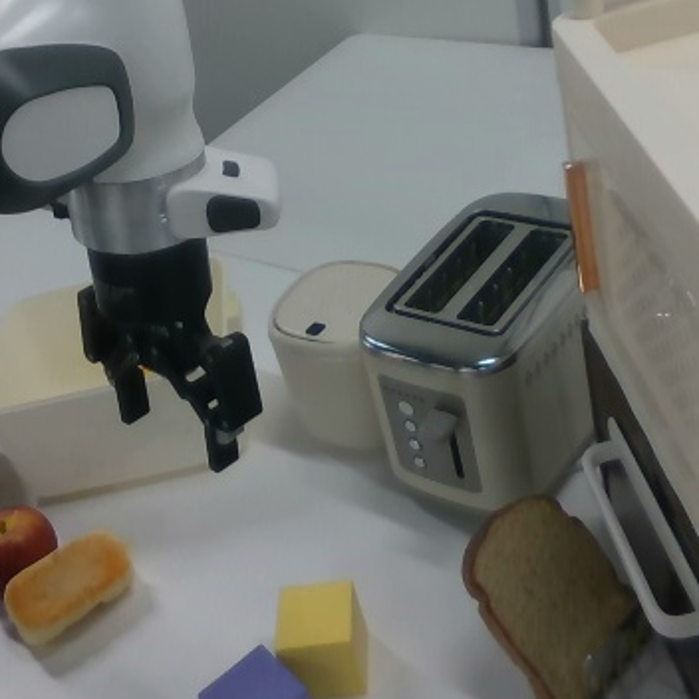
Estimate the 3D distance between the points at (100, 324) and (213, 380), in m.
0.121
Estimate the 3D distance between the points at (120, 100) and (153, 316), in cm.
15.3
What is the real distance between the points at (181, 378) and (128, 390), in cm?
9.0
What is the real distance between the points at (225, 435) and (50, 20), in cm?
29.3
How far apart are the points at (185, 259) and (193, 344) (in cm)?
5.8
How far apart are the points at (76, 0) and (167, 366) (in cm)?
24.6
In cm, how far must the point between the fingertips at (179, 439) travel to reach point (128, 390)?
5.1
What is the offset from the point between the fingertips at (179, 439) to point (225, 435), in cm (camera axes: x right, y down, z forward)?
3.5, -1.0, -5.3
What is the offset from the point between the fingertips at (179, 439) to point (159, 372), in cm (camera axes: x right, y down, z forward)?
-0.8, -5.0, -4.2
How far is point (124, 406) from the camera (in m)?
0.844
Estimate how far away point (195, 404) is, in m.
0.773
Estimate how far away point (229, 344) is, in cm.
74.4
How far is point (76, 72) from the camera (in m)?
0.621
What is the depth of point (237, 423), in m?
0.756
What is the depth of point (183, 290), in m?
0.742
